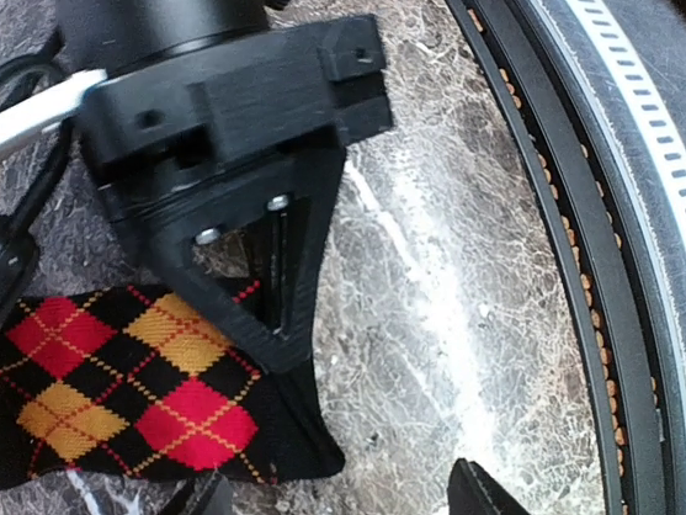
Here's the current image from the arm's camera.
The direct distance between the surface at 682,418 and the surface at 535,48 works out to 21.4 centimetres.
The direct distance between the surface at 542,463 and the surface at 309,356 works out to 11.0 centimetres.
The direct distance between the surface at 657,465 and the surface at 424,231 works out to 16.8 centimetres.
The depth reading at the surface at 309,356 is 15.1 centimetres.
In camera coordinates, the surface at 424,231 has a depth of 17.2 centimetres.
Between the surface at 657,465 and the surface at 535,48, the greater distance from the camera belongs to the surface at 535,48.
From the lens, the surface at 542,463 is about 15.1 centimetres away.
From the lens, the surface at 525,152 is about 18.5 centimetres away.
